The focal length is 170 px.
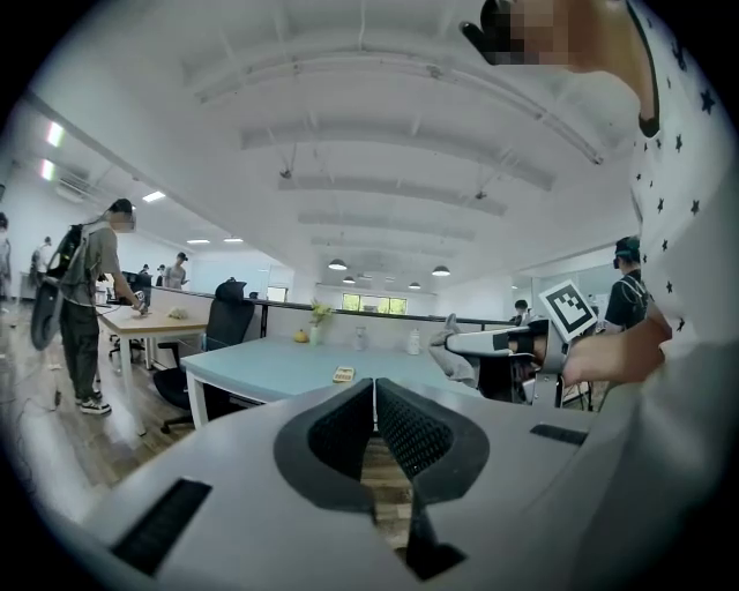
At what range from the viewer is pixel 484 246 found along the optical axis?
179.53 inches

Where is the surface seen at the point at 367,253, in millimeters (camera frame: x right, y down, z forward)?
(-169, -1522, 6169)

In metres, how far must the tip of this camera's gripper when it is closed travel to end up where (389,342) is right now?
1.206

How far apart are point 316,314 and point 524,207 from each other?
4.802 metres

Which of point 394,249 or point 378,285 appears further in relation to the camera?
point 378,285

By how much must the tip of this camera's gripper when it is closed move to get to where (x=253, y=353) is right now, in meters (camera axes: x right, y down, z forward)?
(-0.610, 0.242, 0.651)

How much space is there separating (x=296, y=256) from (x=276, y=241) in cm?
109.3

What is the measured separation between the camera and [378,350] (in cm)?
120.2

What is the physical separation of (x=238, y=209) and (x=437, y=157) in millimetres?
3506

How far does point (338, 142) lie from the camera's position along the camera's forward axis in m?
2.254

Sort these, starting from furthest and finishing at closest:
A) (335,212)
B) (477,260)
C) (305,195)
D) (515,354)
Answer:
(477,260), (335,212), (305,195), (515,354)

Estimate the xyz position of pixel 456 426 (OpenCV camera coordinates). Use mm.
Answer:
(34, 53, 57)

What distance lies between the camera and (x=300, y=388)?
1.706ft

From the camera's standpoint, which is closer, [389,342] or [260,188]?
[389,342]

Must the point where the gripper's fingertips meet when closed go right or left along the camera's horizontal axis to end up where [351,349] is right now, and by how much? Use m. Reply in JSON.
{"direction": "left", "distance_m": 0.150}

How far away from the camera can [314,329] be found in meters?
1.137

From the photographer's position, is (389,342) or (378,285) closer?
(389,342)

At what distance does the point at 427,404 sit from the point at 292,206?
5080 mm

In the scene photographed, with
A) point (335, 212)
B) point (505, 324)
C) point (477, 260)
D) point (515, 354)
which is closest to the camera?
point (515, 354)

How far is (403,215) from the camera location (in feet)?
14.042

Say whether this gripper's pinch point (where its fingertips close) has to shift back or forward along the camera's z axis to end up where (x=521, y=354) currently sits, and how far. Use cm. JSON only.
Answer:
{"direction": "forward", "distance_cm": 6.1}

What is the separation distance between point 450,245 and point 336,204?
144.51 inches

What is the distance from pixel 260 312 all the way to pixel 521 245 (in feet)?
16.914

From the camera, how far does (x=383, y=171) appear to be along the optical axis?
296.5 centimetres

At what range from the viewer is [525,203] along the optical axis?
2926 mm

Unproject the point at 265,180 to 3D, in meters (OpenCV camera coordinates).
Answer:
(-2.131, -2.286, 2.776)

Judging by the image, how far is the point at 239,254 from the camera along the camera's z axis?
14.769ft
